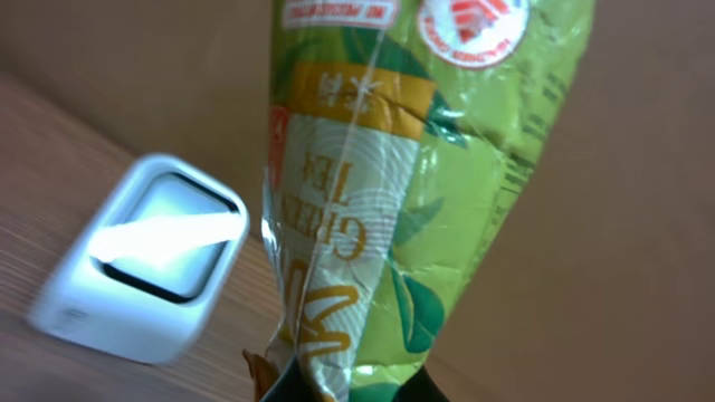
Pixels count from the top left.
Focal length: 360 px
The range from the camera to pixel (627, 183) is twenty-nine centimetres.
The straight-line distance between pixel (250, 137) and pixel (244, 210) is eight centimetres.
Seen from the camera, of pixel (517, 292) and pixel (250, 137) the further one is pixel (517, 292).
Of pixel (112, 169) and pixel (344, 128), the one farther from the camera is pixel (112, 169).
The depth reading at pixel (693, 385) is forty-four centimetres.
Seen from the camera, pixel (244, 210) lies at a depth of twenty-nine centimetres.
